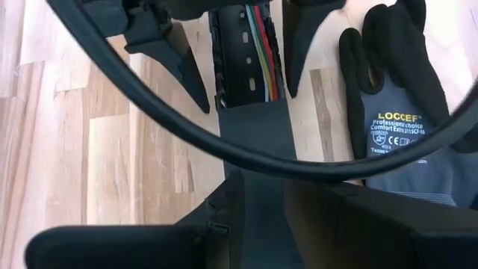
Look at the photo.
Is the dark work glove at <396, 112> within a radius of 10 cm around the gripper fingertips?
no

